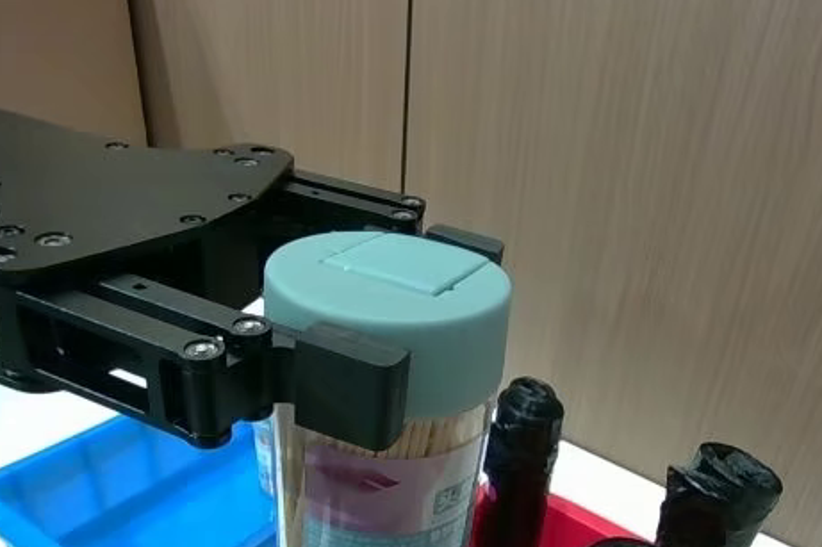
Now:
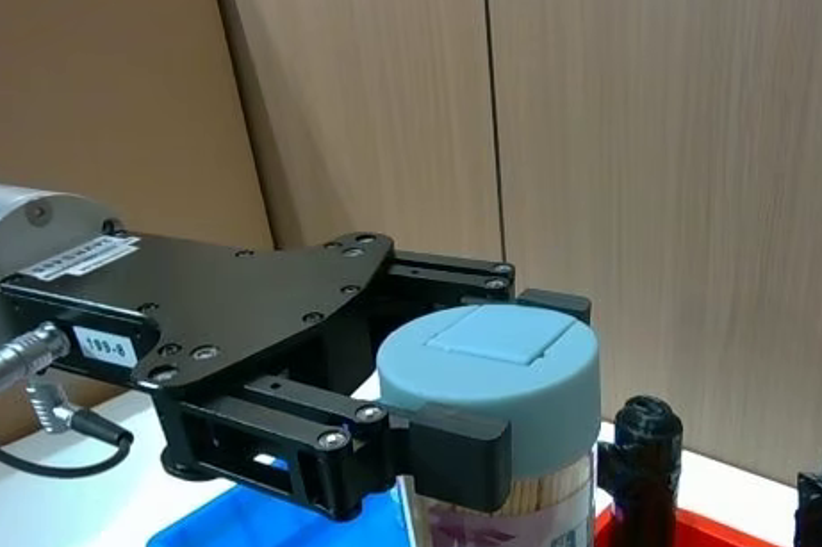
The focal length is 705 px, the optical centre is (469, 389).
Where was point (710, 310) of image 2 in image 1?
[599, 303]
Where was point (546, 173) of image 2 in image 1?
[453, 144]
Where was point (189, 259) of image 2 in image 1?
[46, 149]
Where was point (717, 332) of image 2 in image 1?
[603, 325]
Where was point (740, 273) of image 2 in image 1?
[631, 269]
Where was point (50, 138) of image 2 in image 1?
out of view
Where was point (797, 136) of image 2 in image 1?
[700, 142]
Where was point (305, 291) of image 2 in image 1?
[184, 201]
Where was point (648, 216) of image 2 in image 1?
[549, 201]
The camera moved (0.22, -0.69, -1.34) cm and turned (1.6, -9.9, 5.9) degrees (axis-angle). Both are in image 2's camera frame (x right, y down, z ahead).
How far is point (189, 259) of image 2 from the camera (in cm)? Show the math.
Same point in image 1: (46, 149)
Lens distortion: small
With the camera's turn undone = (46, 149) rotated by (-1.6, 9.9, -5.9) degrees = (181, 224)
Shift in y = 224 - 259 = -35 px
Pixels from centre = 224 - 389 = -165 px
Depth = (focal length · move down - pixels from centre · move ahead) / shift = (705 · (-0.69) - (-165) · (-1.34)) / (-35) = (-486.45 - 221.1) / (-35) = -707.55 / (-35) = 20.2 cm
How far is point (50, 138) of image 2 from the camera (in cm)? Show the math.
Same point in image 1: out of view, so can't triangulate
Estimated depth ≈ 72.7 cm
